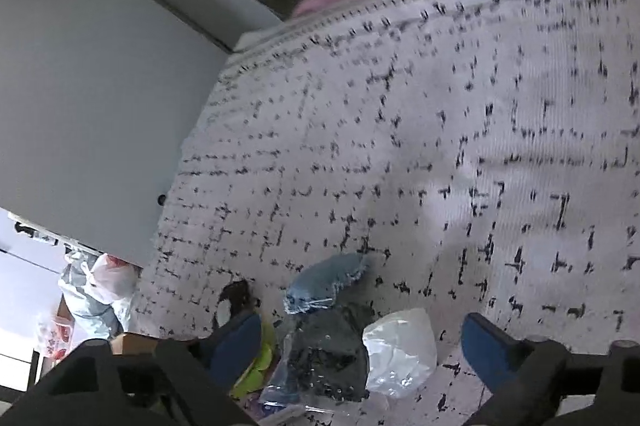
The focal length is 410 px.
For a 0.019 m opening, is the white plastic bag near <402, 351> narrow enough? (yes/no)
No
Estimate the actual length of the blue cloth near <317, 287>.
0.060 m or so.
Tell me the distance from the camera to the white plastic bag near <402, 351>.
Its depth is about 0.207 m.
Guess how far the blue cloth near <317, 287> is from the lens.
Close to 0.254 m.
